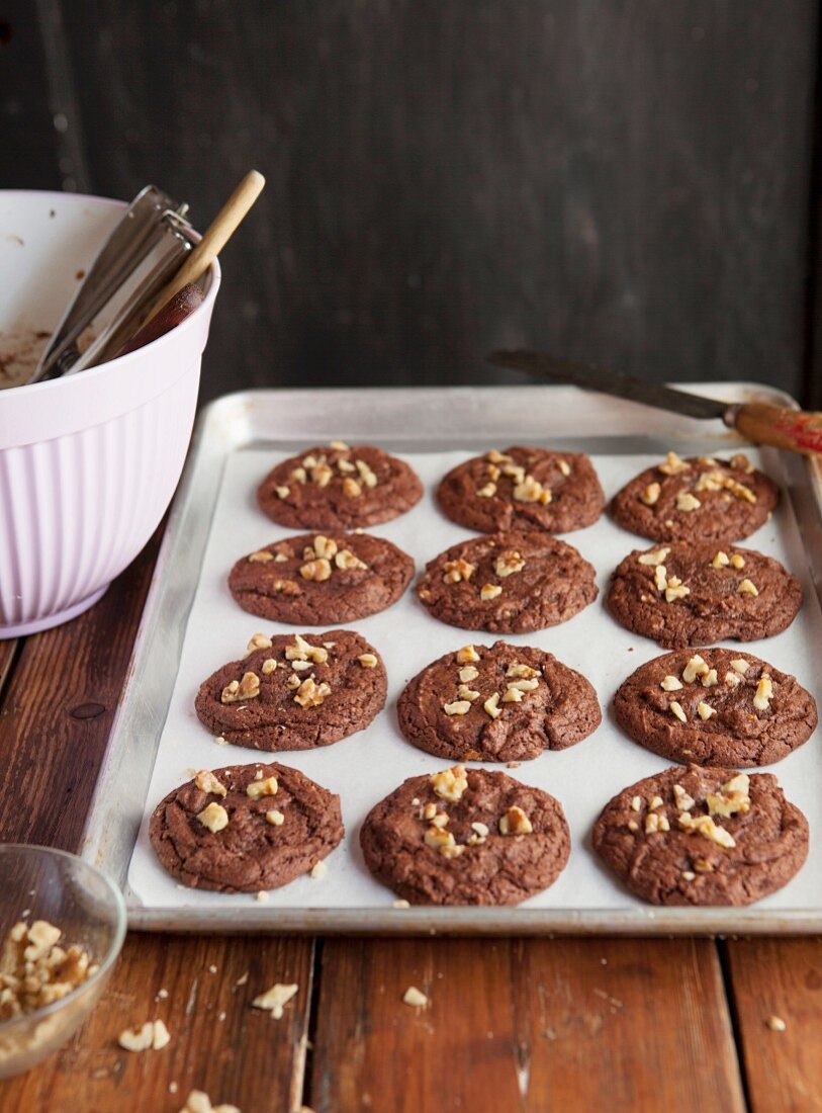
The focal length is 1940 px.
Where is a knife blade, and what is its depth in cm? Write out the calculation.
Pixel: (611, 382)
Edges: (488, 356), (726, 414)
Size in the image = sqrt((726 - 488)^2 + (414 - 356)^2) = 245 px
Physical size ≈ 13.3 cm
Depth = focal length * physical size / size in the image = 1940 * 13.3 / 245 = 105.3 cm
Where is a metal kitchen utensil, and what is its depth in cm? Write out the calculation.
Pixel: (119, 281)
Edges: (36, 381), (177, 201)
Size in the image = sqrt((177 - 36)^2 + (381 - 201)^2) = 229 px
Physical size ≈ 11.1 cm
Depth = focal length * physical size / size in the image = 1940 * 11.1 / 229 = 94.0 cm
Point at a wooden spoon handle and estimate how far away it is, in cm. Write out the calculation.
Pixel: (211, 240)
Edges: (144, 326), (262, 175)
Size in the image = sqrt((262 - 144)^2 + (326 - 175)^2) = 192 px
Physical size ≈ 8.7 cm
Depth = focal length * physical size / size in the image = 1940 * 8.7 / 192 = 87.9 cm
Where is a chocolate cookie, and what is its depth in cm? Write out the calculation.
Pixel: (703, 836)
Edges: (595, 836), (806, 838)
Size in the image = sqrt((806 - 595)^2 + (838 - 836)^2) = 211 px
Physical size ≈ 8.6 cm
Depth = focal length * physical size / size in the image = 1940 * 8.6 / 211 = 79.1 cm
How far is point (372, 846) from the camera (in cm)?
79.7
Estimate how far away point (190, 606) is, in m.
0.949
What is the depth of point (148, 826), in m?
0.820
